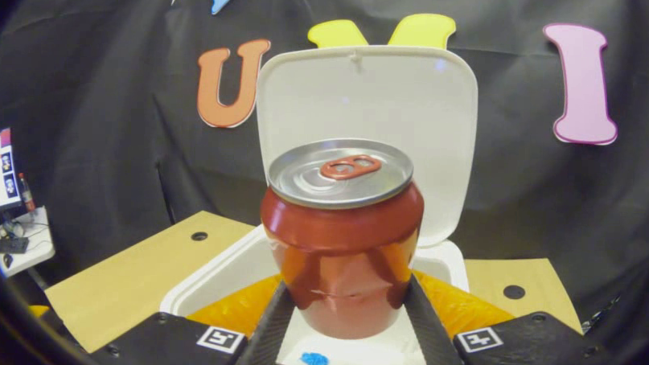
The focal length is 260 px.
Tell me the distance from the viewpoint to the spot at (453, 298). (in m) 0.100 m.
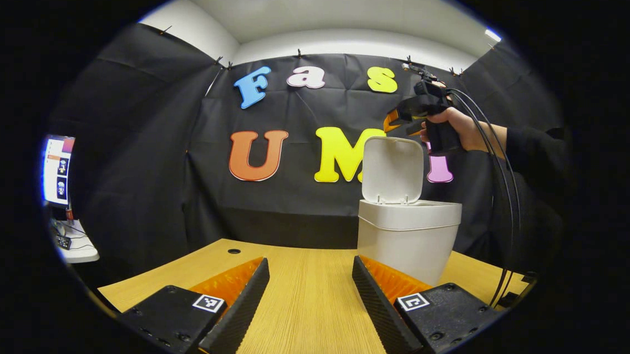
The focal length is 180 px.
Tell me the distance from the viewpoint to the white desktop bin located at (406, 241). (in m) 0.233 m.
